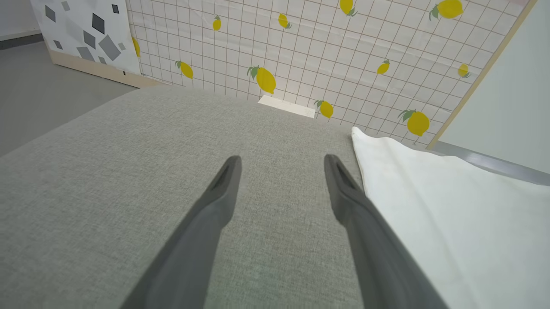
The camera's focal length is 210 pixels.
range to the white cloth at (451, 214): 20 cm
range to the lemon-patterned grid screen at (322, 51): 71 cm
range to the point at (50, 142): 21 cm
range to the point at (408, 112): 75 cm
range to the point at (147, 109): 28 cm
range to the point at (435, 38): 61 cm
